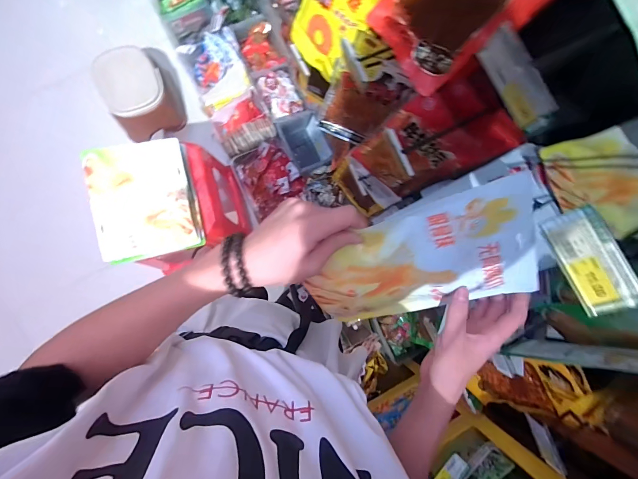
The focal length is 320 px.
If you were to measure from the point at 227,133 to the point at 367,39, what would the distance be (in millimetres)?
887

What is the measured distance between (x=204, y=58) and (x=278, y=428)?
1340 mm

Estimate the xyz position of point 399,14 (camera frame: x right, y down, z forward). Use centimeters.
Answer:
(13.2, -36.7, 52.4)

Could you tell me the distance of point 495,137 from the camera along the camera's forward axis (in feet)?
1.987

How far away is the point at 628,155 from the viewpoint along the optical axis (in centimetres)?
41.5

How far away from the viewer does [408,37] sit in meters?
0.530

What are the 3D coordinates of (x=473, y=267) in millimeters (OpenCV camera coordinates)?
(160, 29, 333)

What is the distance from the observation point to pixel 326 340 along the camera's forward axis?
49.5 cm

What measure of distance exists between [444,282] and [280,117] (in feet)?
3.389

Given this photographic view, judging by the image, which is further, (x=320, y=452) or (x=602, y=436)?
(x=602, y=436)

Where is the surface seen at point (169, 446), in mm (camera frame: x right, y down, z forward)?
(-101, 140, 217)

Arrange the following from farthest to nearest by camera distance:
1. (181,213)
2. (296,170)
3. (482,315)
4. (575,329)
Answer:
(296,170), (181,213), (575,329), (482,315)

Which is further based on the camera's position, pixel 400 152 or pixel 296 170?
pixel 296 170

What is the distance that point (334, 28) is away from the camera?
2.220ft

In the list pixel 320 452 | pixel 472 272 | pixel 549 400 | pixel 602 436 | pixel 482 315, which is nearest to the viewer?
pixel 320 452

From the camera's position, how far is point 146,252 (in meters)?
0.854

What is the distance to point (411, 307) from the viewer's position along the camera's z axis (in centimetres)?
39.8

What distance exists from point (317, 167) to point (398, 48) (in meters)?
0.705

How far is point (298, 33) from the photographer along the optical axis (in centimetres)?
77.7

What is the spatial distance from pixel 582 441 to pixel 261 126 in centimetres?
120.6

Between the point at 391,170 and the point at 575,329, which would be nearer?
the point at 575,329

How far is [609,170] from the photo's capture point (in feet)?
1.470

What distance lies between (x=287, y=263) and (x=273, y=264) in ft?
0.043
